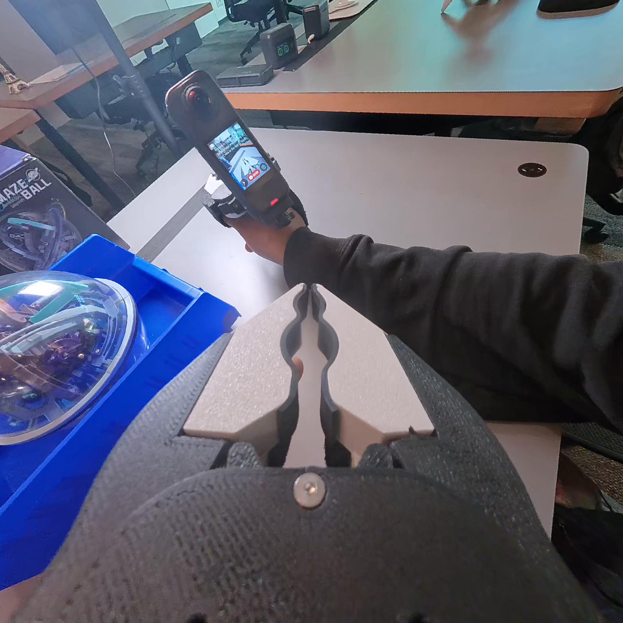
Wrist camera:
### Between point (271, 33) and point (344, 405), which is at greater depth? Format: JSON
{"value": "point (271, 33)"}

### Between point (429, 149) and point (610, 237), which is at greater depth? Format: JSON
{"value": "point (610, 237)"}

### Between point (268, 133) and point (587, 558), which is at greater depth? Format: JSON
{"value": "point (268, 133)"}

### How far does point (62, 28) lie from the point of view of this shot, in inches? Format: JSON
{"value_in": 65.1}

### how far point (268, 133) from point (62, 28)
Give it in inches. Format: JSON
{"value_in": 89.6}

